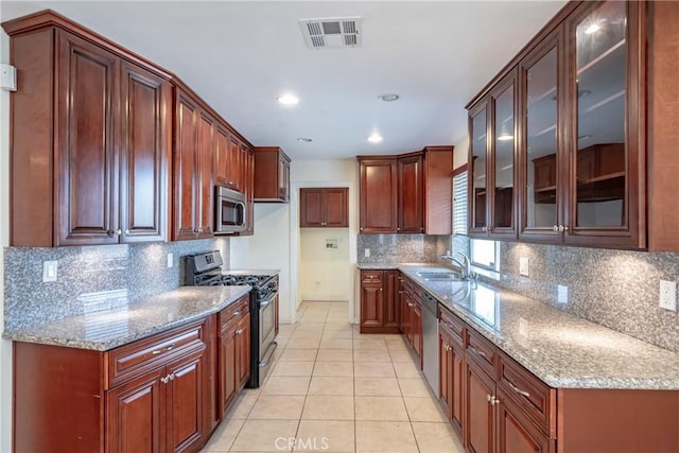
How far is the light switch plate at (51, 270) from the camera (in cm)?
187.5
